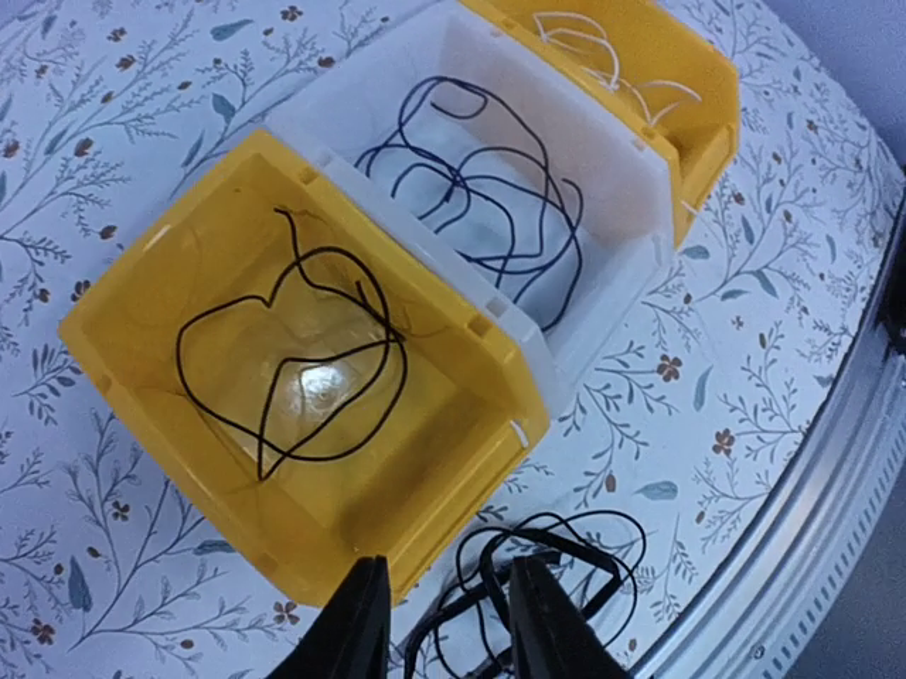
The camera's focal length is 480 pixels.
### To get to the yellow bin at column 398, row 498, does the translucent white plastic bin at column 347, row 109 need to travel up or down in the frame?
down

### Does the translucent white plastic bin at column 347, row 109 sit left of your fingertips? (yes/no)
yes

### Is the gripper's fingertip position short of the yellow bin at column 398, row 498 after moving 7.8cm forward? (yes/no)
yes

### is the yellow bin at column 398, row 498 on the right or left of the robot hand in this shot?
left

